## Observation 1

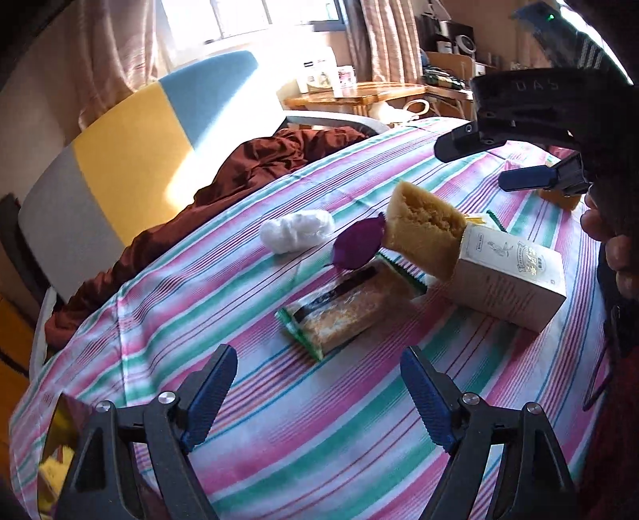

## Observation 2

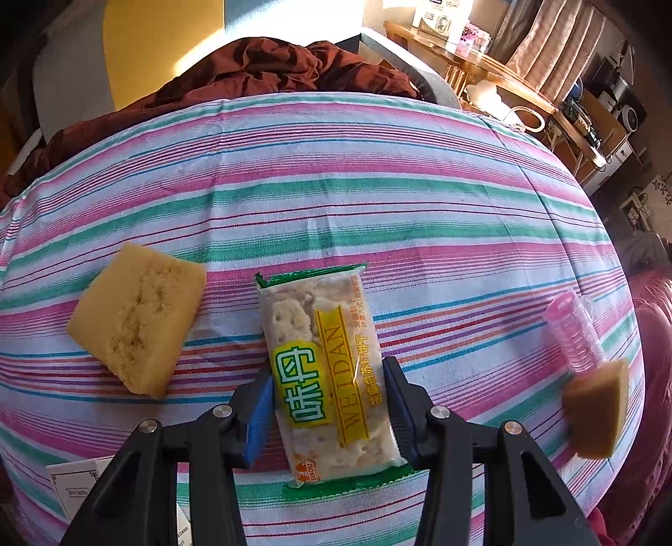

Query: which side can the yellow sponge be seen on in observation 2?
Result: left
